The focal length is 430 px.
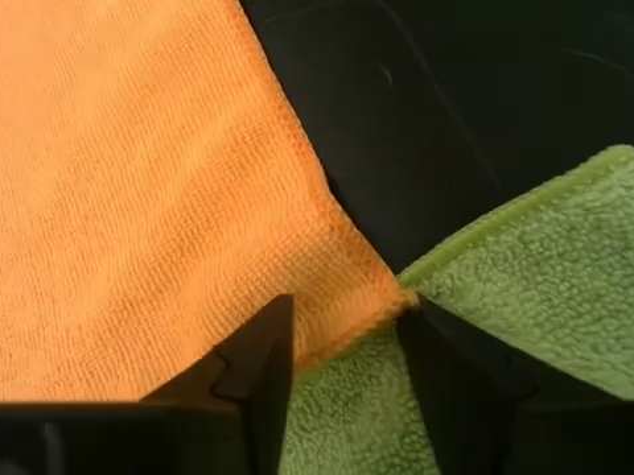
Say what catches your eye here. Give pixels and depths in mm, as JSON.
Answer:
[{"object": "green towel", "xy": [572, 276], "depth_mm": 98}]

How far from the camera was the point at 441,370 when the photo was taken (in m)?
0.08

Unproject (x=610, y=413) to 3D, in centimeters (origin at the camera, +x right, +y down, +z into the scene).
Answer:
(2.9, 1.8, 4.2)

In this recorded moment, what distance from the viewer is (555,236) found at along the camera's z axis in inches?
3.92

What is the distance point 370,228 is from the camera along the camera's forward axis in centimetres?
11.5

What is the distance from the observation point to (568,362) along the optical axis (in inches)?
3.76

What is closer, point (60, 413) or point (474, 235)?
point (60, 413)

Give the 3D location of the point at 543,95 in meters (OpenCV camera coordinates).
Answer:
(0.058, -0.036, 0.110)

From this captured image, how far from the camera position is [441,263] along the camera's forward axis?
0.11 m

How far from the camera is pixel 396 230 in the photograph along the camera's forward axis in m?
0.11

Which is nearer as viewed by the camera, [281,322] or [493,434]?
[493,434]

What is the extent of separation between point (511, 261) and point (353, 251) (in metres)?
0.04

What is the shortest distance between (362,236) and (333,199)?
0.044ft

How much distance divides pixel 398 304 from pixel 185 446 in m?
0.07

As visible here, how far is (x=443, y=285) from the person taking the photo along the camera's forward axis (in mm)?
105

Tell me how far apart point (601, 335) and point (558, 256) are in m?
0.02

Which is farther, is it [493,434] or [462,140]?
[462,140]

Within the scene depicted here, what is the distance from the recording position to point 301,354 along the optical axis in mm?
112
